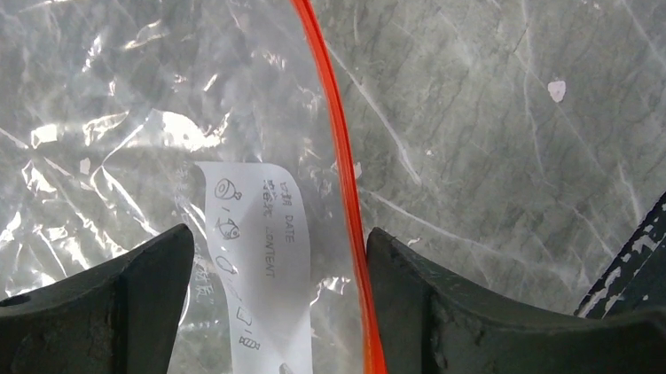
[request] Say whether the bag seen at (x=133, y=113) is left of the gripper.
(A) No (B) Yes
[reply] B
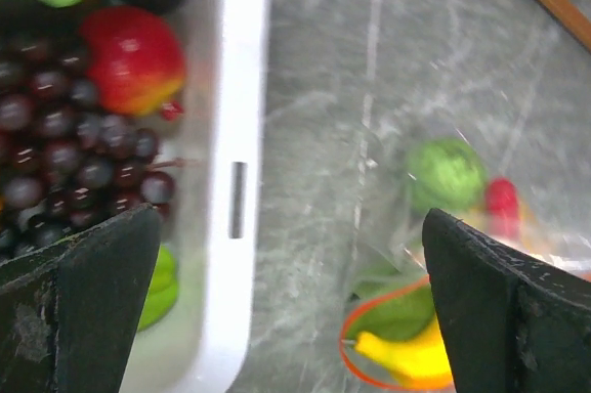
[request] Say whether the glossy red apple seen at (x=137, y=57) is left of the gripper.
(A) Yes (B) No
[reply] A
